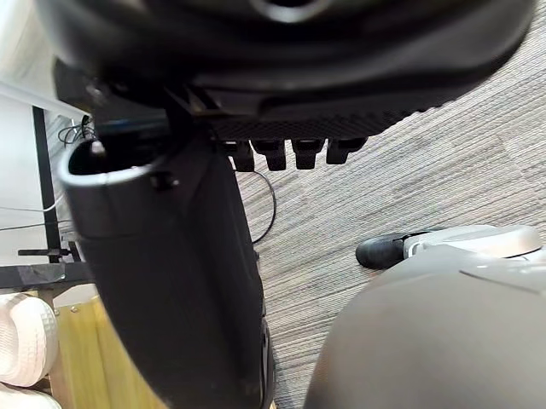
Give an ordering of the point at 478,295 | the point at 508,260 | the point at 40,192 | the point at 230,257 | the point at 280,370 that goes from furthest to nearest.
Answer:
the point at 40,192
the point at 280,370
the point at 508,260
the point at 478,295
the point at 230,257

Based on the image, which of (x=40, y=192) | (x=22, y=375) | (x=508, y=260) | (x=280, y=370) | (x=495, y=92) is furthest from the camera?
(x=40, y=192)

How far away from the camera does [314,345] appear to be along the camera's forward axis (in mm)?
591

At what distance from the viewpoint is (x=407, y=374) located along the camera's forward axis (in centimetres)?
8.1

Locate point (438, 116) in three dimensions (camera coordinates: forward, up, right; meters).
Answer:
(0.528, 0.187, 0.328)

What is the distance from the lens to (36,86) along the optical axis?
2.209 feet

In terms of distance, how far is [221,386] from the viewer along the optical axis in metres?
0.066

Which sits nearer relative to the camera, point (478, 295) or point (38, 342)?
point (478, 295)

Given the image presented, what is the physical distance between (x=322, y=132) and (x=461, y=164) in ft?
1.845

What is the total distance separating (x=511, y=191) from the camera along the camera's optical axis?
464 mm

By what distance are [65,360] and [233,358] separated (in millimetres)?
299

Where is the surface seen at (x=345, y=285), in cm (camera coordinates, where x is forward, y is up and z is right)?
(57.2, -17.5, 15.1)

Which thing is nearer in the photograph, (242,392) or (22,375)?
(242,392)

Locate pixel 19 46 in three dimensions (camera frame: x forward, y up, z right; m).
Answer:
(0.576, 0.374, -0.600)

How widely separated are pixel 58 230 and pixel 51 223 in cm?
3.7

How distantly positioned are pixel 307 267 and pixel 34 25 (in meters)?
0.842

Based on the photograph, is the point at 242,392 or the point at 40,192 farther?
the point at 40,192

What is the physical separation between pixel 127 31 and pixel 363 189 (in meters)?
0.581

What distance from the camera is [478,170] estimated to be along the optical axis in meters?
0.488

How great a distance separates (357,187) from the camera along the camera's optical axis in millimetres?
583

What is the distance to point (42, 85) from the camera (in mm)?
673

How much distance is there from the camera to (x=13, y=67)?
1.987 ft

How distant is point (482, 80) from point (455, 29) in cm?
1.5
